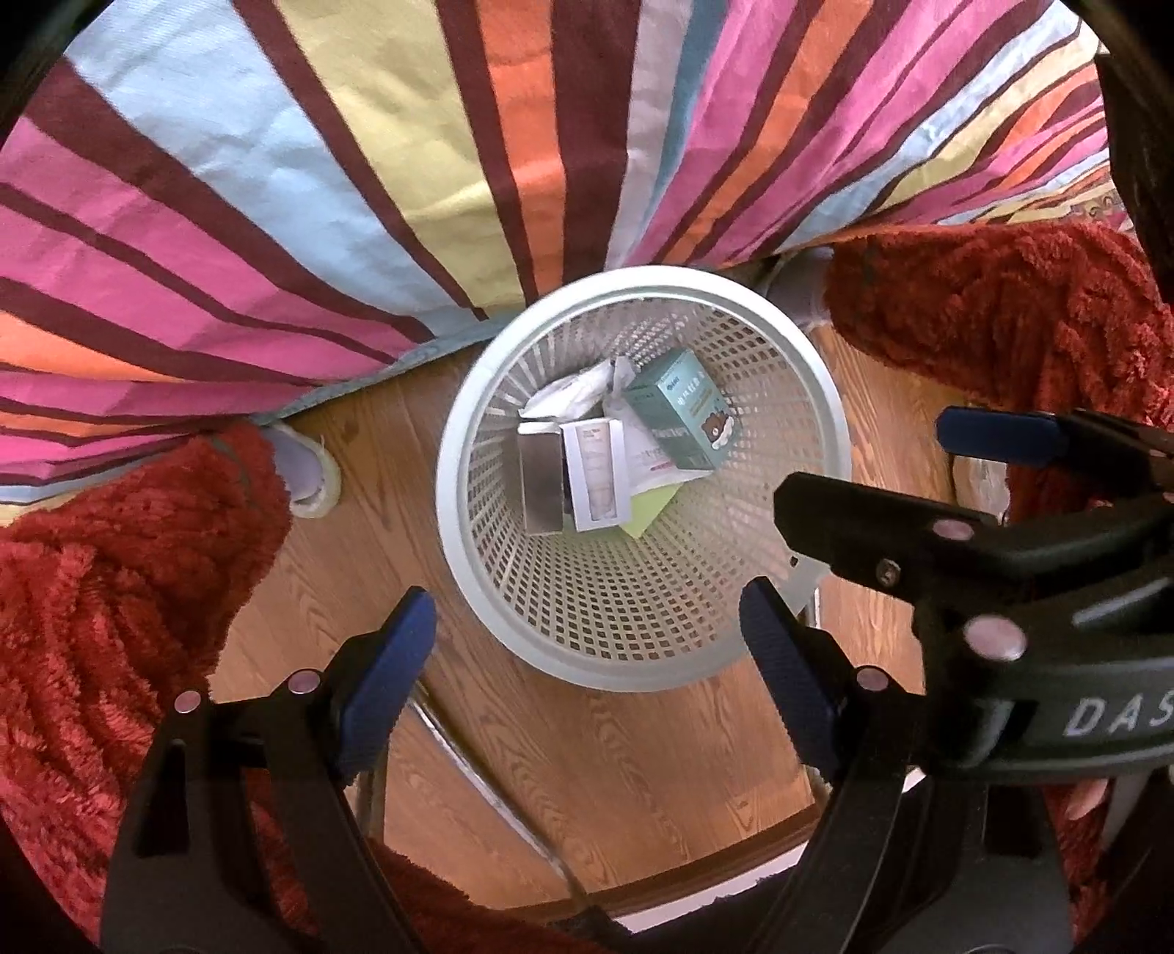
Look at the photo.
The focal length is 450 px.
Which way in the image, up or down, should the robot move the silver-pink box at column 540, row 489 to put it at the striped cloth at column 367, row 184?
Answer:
up
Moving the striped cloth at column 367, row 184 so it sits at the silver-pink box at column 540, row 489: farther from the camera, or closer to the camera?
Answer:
farther
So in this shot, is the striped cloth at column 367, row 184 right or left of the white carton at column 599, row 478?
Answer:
left
